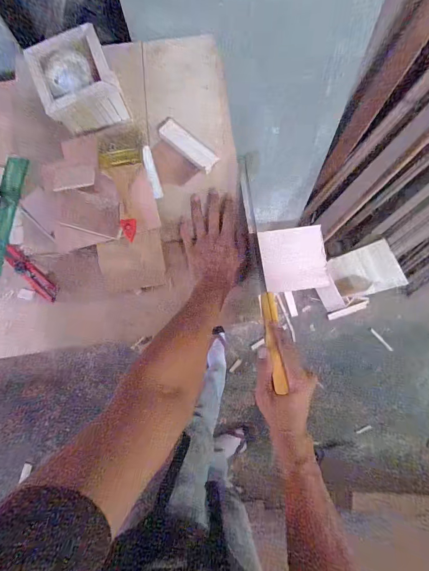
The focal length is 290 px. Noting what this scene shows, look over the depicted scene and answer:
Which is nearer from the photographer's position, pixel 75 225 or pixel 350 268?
pixel 75 225

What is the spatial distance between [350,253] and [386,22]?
703mm

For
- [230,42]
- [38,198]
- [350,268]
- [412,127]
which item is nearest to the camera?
[38,198]

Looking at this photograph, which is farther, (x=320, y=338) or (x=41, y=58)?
(x=320, y=338)

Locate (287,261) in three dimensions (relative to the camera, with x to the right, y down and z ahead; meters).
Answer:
(0.136, -0.044, 0.532)

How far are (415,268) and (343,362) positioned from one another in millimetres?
500

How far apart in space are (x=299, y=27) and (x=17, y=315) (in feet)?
2.650

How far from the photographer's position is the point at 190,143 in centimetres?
52.5

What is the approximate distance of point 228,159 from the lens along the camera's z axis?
1.713ft

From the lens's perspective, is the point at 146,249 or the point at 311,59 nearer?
the point at 146,249

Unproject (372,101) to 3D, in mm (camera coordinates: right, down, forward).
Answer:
(457, -532, 830)

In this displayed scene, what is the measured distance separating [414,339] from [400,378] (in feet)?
0.634

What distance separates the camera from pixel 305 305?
1.295 meters

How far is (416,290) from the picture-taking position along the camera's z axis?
4.065ft

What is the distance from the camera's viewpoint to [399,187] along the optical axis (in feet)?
3.158

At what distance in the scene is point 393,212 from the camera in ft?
3.362

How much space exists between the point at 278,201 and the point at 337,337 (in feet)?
2.209

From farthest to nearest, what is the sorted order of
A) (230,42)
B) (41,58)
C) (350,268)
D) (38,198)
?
1. (350,268)
2. (230,42)
3. (38,198)
4. (41,58)

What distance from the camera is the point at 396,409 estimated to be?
50.78 inches

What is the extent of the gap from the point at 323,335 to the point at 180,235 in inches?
39.89

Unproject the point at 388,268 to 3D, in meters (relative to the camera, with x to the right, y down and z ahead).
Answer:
(0.650, -0.064, 1.074)

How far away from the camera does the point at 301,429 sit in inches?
14.61

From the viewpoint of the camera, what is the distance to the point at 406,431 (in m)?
1.273
